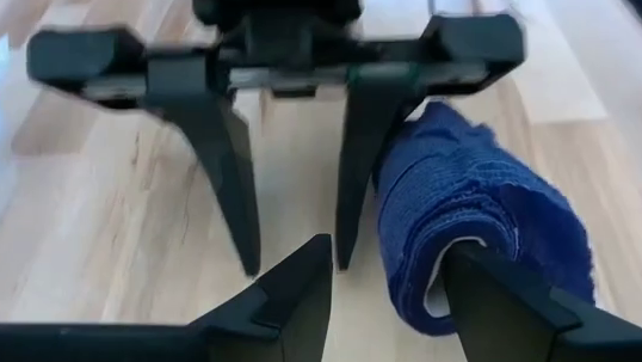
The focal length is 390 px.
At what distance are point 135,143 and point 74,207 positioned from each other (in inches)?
1.90

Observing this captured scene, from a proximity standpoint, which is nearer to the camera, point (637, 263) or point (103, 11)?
point (637, 263)

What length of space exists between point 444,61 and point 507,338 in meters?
0.109

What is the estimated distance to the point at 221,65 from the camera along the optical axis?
0.508 ft

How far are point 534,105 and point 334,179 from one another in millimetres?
125

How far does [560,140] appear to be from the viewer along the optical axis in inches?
7.99

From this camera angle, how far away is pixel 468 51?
139 millimetres

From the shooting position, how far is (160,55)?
0.484ft

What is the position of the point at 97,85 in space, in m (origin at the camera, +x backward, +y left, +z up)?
(-0.145, 0.082, 0.035)

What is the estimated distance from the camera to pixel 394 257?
10.7 centimetres

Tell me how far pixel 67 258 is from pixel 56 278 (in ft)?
0.035

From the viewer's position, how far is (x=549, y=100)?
0.720 ft

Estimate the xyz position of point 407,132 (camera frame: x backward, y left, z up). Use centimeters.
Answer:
(-14.5, -3.3, 1.8)

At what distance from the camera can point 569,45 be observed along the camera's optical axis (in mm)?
242

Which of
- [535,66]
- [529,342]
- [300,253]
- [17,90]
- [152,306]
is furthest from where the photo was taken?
[17,90]

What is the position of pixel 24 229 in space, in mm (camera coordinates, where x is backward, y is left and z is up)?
(-210, 156, -26)

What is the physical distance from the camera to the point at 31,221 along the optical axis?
213 mm

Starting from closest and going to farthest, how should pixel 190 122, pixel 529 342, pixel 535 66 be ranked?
pixel 529 342, pixel 190 122, pixel 535 66

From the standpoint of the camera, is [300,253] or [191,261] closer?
[300,253]

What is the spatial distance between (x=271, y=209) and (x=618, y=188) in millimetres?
174

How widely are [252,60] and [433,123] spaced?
0.073m

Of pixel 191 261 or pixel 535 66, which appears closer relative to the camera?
pixel 191 261

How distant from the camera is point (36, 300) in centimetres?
18.6
